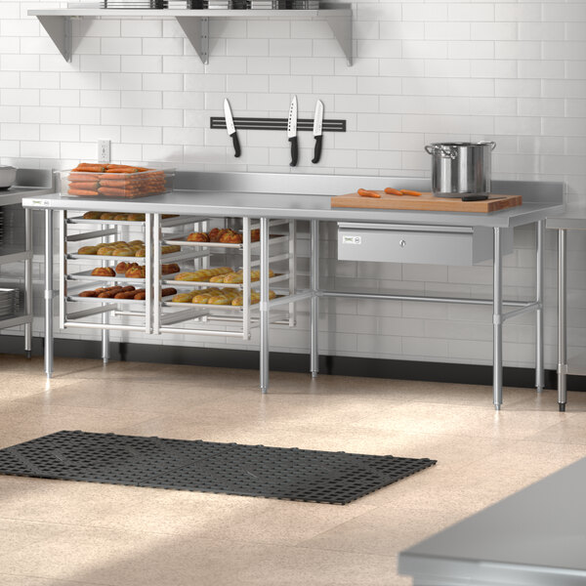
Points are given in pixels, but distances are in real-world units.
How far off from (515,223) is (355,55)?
1679mm

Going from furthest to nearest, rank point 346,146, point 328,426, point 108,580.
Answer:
point 346,146 > point 328,426 > point 108,580

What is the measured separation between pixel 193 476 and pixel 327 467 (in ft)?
1.72

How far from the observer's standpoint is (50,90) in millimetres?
10233

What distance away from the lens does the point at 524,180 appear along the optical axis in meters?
9.05

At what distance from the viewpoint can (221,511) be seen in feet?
20.2

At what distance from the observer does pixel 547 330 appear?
9.14 m

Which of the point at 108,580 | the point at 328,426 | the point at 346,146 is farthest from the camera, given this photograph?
the point at 346,146

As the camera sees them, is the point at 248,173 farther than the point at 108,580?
Yes

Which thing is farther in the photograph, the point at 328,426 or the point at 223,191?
the point at 223,191

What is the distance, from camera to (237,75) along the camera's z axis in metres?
9.72

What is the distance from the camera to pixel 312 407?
28.0 feet

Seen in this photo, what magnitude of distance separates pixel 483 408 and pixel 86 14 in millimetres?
2914

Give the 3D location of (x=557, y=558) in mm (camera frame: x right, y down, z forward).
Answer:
(297, 298, 2068)

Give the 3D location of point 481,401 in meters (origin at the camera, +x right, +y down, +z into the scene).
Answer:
(0.90, 0.52, 8.75)

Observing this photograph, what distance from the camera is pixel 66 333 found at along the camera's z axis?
10.5 metres

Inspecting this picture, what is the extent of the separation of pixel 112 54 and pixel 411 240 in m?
2.59

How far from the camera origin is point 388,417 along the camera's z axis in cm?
826

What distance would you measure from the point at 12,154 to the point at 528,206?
3219 mm

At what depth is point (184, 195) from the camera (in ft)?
31.1

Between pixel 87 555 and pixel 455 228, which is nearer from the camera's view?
pixel 87 555

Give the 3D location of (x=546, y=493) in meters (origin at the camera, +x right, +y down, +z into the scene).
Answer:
(0.33, 0.26, 2.38)

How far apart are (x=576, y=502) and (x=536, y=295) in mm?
6718
